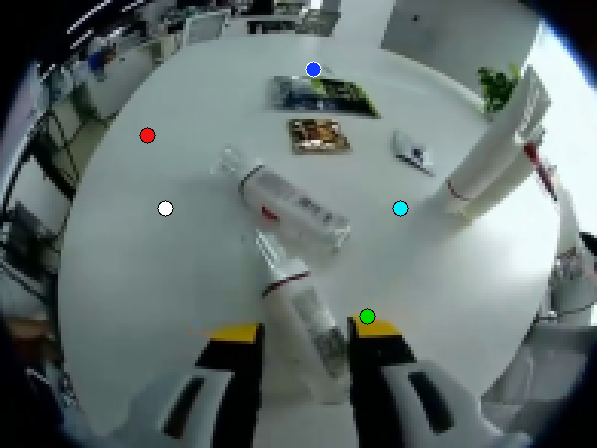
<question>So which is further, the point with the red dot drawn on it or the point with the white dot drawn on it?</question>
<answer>the point with the red dot drawn on it</answer>
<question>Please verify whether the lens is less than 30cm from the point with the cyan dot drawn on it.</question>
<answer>yes</answer>
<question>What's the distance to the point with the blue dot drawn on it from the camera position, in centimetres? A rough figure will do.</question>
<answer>33cm</answer>
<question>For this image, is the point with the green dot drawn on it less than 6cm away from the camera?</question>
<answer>no</answer>
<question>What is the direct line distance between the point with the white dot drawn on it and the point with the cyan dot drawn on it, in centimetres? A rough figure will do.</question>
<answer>22cm</answer>
